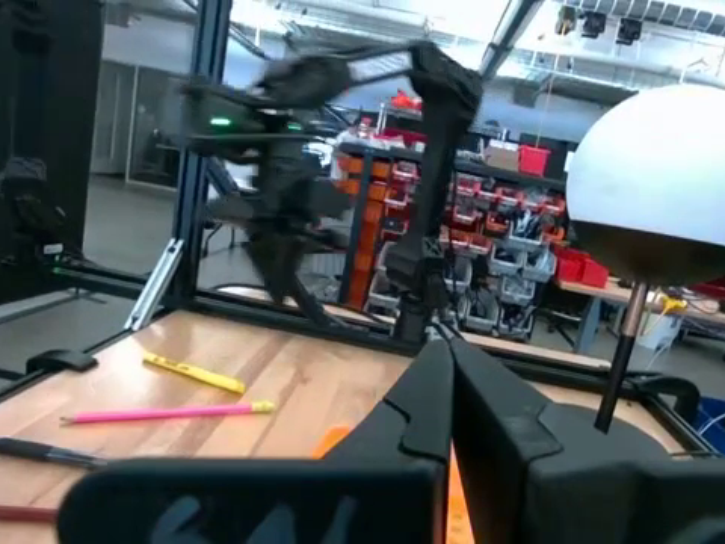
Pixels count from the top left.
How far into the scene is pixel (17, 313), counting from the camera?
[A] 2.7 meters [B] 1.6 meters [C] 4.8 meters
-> [A] 2.7 meters
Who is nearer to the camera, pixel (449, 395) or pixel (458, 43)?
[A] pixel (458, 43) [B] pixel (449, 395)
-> [B] pixel (449, 395)
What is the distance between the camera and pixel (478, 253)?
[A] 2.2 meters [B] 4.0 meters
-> [A] 2.2 meters
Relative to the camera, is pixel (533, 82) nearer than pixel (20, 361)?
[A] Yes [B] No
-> [B] No
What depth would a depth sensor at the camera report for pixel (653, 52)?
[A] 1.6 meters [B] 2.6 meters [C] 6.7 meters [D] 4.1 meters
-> [D] 4.1 meters
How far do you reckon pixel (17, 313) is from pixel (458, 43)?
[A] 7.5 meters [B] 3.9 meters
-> [B] 3.9 meters
